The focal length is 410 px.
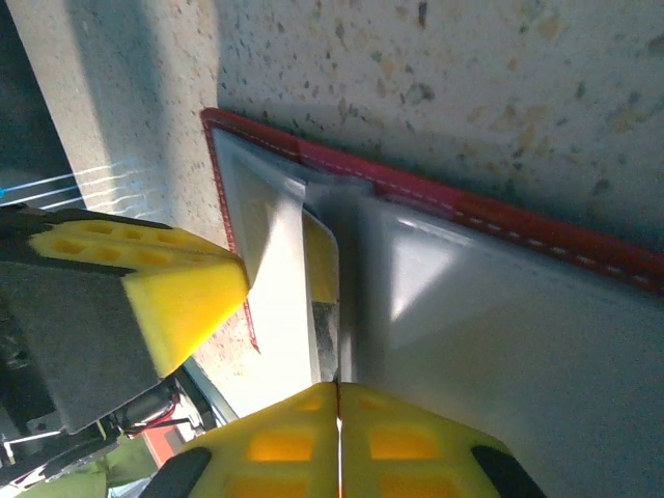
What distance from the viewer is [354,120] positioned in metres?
0.084

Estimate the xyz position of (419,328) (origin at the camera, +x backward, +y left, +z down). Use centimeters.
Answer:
(-8.4, -1.8, 1.6)

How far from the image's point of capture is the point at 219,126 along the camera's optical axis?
131 millimetres

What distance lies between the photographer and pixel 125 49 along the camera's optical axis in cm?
18.2

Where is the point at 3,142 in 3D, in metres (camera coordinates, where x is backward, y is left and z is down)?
(-0.517, 0.424, -0.142)

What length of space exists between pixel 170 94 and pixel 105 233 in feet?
0.200

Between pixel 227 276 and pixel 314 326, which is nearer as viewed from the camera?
pixel 314 326

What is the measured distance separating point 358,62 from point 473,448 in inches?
2.78

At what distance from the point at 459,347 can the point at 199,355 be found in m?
0.266

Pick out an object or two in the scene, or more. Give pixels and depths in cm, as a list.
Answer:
- yellow credit card (324, 280): 9.8 cm

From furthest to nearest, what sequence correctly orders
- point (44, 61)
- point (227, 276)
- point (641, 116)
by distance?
point (44, 61) > point (227, 276) > point (641, 116)

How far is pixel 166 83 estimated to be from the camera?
157 mm

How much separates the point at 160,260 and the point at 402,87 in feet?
0.306

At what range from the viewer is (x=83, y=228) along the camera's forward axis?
0.450 ft

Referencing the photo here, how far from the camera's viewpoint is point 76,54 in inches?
10.28

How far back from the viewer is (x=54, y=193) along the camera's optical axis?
569 millimetres

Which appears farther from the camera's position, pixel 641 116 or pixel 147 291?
pixel 147 291

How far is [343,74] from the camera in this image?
0.082 meters
